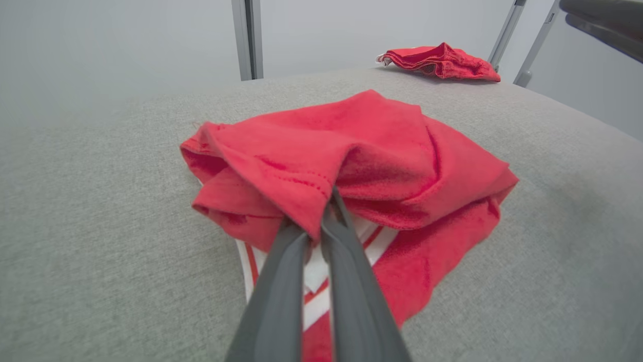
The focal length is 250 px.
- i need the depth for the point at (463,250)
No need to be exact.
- About 6 in.
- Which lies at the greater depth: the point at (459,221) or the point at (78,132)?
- The point at (78,132).
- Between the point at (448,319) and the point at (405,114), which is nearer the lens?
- The point at (448,319).
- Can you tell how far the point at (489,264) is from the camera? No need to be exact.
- About 7 in.
